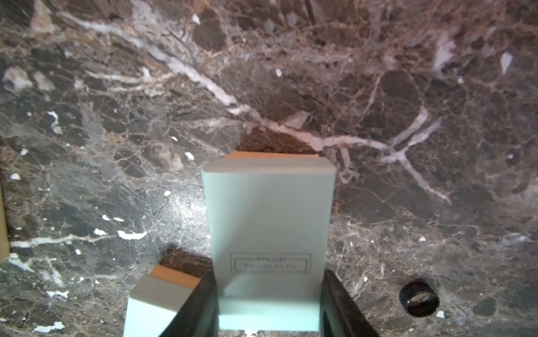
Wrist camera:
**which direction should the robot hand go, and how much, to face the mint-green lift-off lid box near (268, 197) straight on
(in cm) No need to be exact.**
0 to the right, 5 up

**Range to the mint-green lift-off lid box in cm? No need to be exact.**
8

